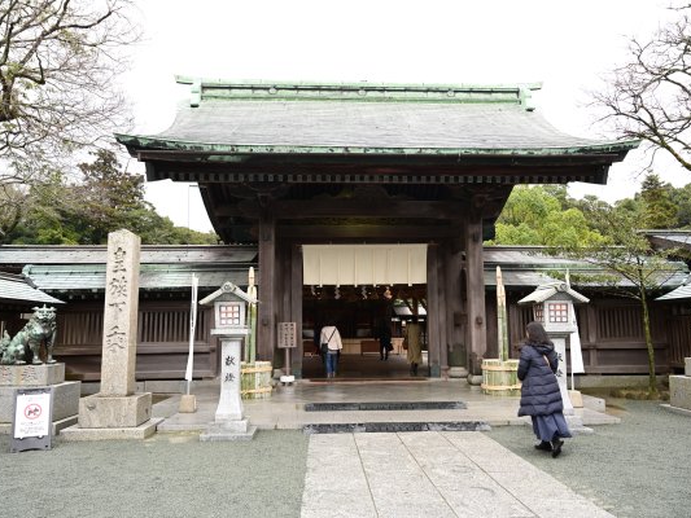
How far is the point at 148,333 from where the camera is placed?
1204 centimetres

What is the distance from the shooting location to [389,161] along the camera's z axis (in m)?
9.27

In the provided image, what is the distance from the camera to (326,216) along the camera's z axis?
11082mm

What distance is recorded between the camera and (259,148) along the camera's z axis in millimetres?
8897

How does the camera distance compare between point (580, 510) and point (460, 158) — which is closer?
point (580, 510)

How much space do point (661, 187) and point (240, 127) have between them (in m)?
40.1

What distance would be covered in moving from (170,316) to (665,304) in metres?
11.9

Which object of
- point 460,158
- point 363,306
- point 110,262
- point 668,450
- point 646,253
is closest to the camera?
point 668,450

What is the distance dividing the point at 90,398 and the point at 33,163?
307 inches

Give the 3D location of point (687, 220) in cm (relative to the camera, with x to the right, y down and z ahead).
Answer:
(2866, -321, 4155)

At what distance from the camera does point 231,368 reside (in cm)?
704

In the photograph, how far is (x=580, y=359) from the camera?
28.7 ft

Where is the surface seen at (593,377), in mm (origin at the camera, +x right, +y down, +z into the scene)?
(6020, 2882, 12087)

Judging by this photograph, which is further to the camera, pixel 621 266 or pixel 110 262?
pixel 621 266

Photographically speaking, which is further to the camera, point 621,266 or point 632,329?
point 632,329

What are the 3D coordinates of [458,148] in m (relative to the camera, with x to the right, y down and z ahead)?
(2.07, -2.04, 9.15)

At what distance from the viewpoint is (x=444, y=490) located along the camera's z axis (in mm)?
4547

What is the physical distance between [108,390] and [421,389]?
5945 mm

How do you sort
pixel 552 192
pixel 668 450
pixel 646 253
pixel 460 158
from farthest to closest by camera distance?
1. pixel 552 192
2. pixel 646 253
3. pixel 460 158
4. pixel 668 450

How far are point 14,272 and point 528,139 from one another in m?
12.6

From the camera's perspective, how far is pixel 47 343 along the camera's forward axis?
308 inches

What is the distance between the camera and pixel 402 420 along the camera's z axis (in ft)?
24.4

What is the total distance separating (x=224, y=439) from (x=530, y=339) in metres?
4.14
